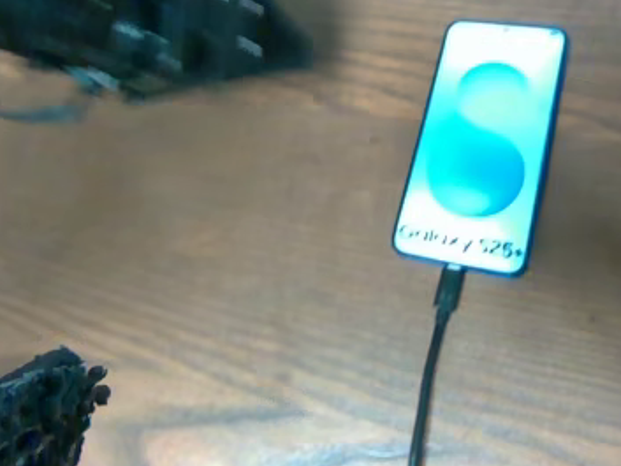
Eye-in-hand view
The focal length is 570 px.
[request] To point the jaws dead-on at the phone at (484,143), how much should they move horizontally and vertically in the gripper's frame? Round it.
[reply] right by 7 centimeters and down by 4 centimeters
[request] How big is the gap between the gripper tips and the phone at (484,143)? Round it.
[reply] about 26 centimeters
